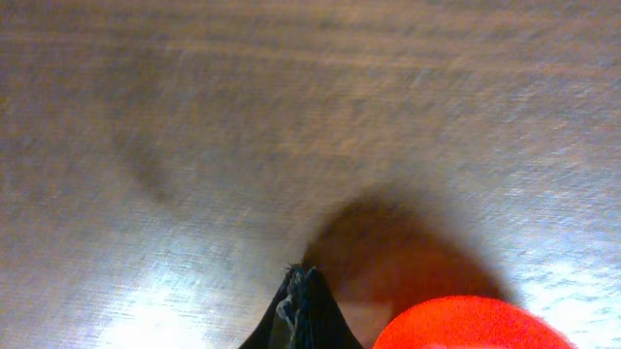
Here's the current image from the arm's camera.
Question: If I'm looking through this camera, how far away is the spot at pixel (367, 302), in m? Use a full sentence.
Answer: In camera coordinates, the spot at pixel (367, 302) has a depth of 0.099 metres.

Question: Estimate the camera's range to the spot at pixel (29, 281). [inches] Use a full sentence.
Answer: From the lens, the spot at pixel (29, 281) is about 4.6 inches away.

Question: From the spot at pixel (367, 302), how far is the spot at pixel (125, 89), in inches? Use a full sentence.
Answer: As the crow flies, the spot at pixel (367, 302) to the spot at pixel (125, 89) is 4.0 inches.

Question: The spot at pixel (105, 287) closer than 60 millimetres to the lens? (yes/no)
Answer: No

